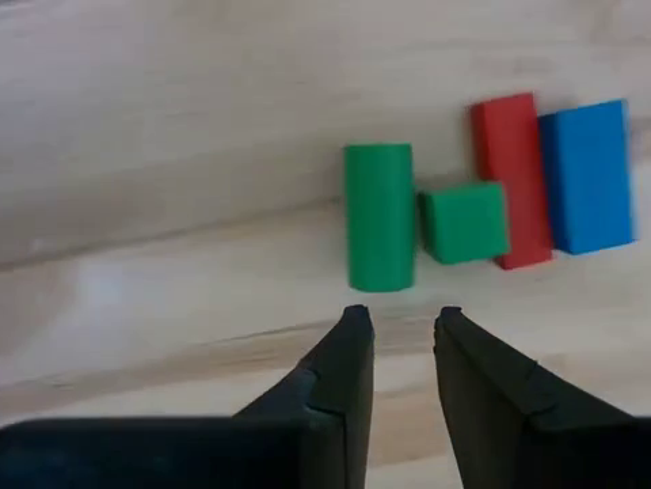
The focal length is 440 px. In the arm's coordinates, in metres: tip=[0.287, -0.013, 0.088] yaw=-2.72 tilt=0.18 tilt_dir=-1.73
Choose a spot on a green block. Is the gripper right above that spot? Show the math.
Green block: at (379, 216)
Spot straight below the gripper: (372, 262)
Offset right in the picture ≈ 0.002 m
Offset up in the picture ≈ 0.018 m
Picture right, in the arm's axes = (cos(yaw), sin(yaw)) = (cos(-2.72), sin(-2.72)) = (-0.912, -0.409)
Picture up, in the arm's axes = (-sin(yaw), cos(yaw)) = (0.409, -0.912)
Move = offset right × picture right + offset up × picture up = 0.002 × (-0.912, -0.409) + 0.018 × (0.409, -0.912) = (0.006, -0.017) m
Target = tip + move = (0.287, -0.013) + (0.006, -0.017) = (0.293, -0.030) m
Distance to move = √(0.006² + (-0.017)²) = 0.018 m
Lined up (within 0.02 m)? 0.018 < 0.02, so yes
